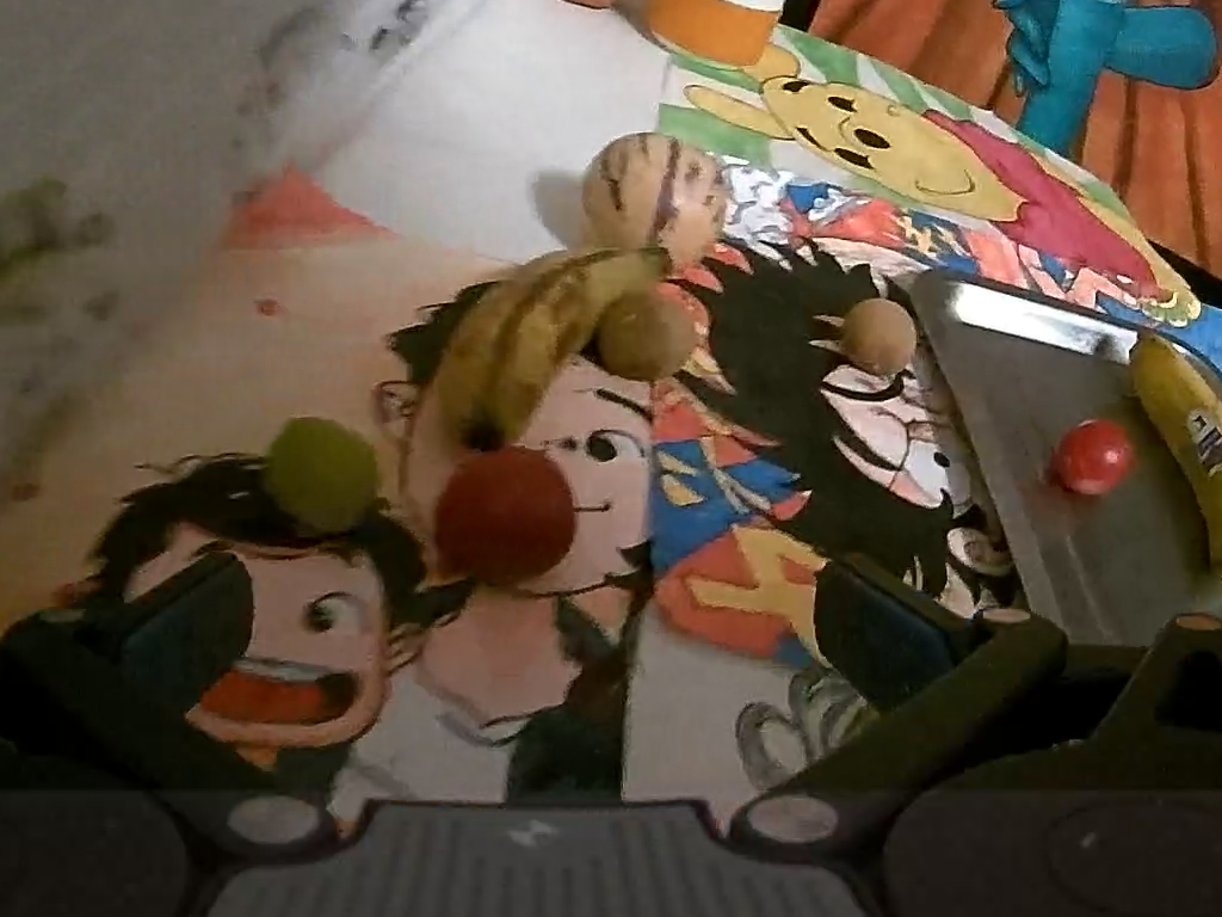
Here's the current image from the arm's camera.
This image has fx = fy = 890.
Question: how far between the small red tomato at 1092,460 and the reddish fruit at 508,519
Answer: about 22.5 cm

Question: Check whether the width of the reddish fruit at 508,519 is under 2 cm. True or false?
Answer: false

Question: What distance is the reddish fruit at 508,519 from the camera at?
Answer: about 19.5 cm

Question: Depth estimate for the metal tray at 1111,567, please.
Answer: about 26.1 cm

